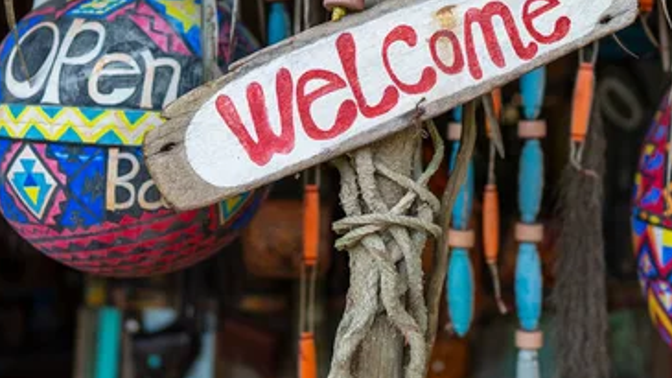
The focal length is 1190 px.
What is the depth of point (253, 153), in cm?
111.9
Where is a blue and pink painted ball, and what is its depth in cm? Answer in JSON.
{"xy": [102, 126], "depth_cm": 130.3}
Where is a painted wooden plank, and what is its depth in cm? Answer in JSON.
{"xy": [382, 72], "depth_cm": 112.6}
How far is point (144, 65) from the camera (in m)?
1.327
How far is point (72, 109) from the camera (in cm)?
130.2
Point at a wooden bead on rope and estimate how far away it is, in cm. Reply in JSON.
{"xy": [310, 225], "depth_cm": 148.5}
